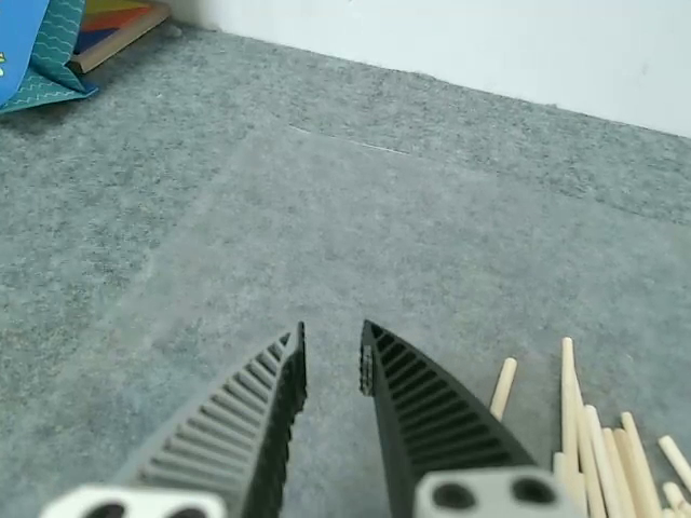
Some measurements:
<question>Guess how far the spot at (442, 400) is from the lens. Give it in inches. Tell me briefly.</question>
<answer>Approximately 3.8 in.</answer>
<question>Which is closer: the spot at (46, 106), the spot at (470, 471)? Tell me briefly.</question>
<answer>The spot at (470, 471), it seems.</answer>
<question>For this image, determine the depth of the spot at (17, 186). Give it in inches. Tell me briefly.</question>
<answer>Its depth is about 11.3 in.</answer>
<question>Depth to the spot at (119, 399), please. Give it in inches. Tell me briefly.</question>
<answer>8.2 in or so.</answer>
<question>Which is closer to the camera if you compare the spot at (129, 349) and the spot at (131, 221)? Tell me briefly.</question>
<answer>That's the spot at (129, 349).</answer>
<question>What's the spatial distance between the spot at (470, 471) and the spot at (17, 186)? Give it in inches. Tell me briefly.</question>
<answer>About 12.1 in.</answer>
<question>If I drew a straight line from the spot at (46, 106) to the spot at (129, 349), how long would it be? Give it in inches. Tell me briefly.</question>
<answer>It's about 8.5 in.</answer>
